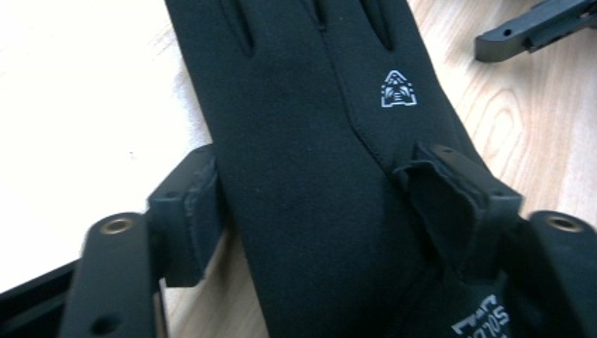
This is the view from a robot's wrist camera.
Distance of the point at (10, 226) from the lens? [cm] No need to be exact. Its depth is about 9 cm.
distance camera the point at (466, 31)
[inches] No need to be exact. Roughly 7 in.
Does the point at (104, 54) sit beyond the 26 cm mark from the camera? No
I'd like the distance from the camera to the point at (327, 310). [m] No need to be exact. Approximately 0.08 m.
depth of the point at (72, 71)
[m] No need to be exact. The point at (72, 71) sits about 0.11 m away.
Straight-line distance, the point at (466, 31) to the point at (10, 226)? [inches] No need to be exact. About 8 in.
